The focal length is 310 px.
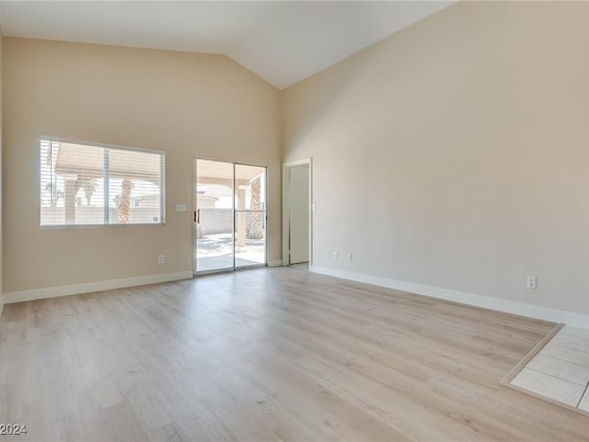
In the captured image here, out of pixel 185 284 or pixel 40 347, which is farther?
pixel 185 284

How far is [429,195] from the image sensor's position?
13.7 ft

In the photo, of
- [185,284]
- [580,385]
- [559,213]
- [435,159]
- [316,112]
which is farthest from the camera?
[316,112]

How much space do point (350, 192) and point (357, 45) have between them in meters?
2.34

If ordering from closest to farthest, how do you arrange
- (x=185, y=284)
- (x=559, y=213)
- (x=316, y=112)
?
(x=559, y=213)
(x=185, y=284)
(x=316, y=112)

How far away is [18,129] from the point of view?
3.92m

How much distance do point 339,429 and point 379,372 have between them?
685mm

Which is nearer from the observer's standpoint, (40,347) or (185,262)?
(40,347)

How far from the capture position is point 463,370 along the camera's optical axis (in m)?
2.21

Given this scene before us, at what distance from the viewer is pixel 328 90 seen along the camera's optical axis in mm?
5607

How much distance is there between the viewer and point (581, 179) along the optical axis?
3.00 m

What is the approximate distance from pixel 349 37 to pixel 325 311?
13.5 feet

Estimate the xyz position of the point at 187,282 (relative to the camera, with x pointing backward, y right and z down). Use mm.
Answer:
(-5091, -1748, 1002)

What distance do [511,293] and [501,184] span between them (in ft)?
4.09

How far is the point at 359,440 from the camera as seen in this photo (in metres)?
1.52

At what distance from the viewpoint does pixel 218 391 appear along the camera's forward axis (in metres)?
1.95

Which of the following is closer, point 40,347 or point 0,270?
point 40,347

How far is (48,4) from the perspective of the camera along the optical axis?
3.44 metres

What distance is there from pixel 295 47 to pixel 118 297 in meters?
4.74

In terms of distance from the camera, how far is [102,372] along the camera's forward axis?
2212 millimetres

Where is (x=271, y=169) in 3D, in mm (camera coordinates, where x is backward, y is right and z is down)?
(-6489, -474, -1090)

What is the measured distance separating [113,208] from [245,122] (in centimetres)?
285

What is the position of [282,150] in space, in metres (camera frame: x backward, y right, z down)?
(-6.65, -0.26, -1.52)
